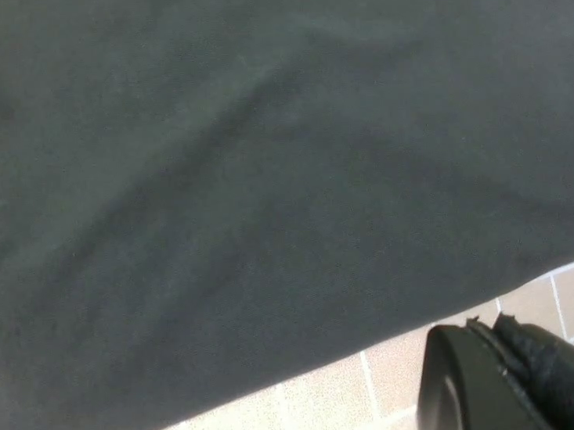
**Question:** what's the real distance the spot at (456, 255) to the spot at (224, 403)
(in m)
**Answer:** About 0.134 metres

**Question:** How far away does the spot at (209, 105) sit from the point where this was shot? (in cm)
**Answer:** About 29.1 centimetres

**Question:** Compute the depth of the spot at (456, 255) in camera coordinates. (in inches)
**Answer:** About 13.7 inches

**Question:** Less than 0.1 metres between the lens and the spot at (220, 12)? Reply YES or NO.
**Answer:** NO

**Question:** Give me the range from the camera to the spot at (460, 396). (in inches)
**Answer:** About 3.9 inches

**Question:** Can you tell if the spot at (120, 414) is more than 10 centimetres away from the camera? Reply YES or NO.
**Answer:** YES

